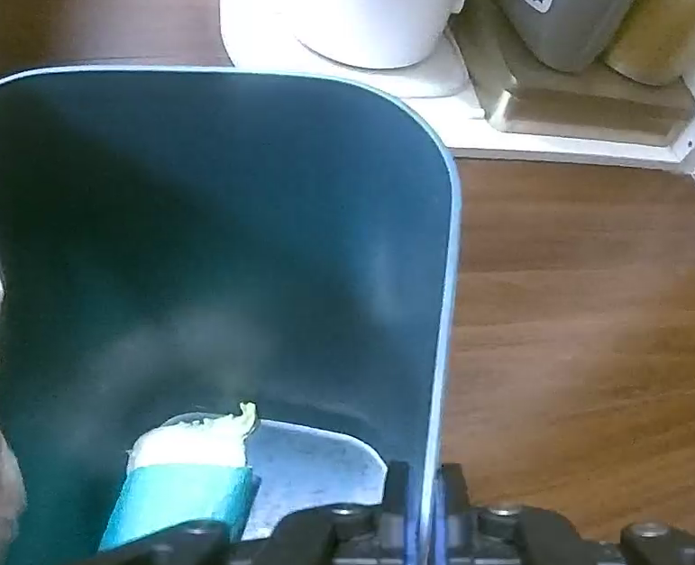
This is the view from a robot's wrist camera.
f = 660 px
[request] farther from camera: the point at [307, 106] or the point at [618, 441]?
[reply] point at [618, 441]
[request] farther from camera: the point at [193, 32] or the point at [519, 436]?
[reply] point at [193, 32]
[request] farther from camera: the point at [463, 521] or the point at [486, 108]?
[reply] point at [486, 108]
[request] Depth estimate for the point at [397, 511], please. In centimetres, please. Number only.
[reply] 10.0
